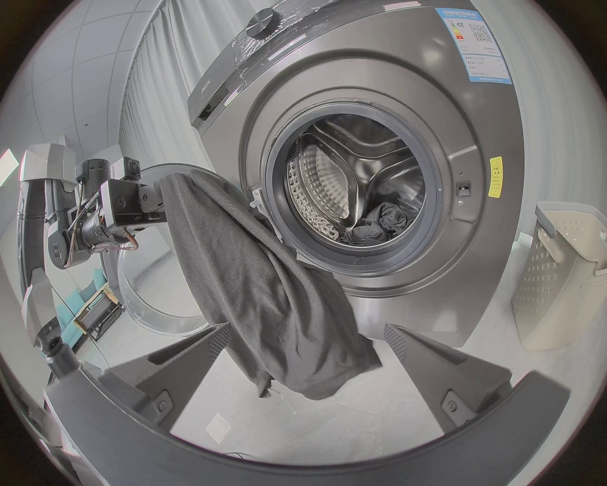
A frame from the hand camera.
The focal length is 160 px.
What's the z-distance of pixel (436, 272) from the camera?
Estimated at 9.8 in.
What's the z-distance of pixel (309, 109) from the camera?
Estimated at 8.2 in.
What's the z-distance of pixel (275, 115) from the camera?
Estimated at 9.4 in.
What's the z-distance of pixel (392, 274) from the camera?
Estimated at 11.9 in.
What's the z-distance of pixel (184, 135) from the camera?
Estimated at 39.5 in.
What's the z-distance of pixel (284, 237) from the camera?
Estimated at 16.0 in.
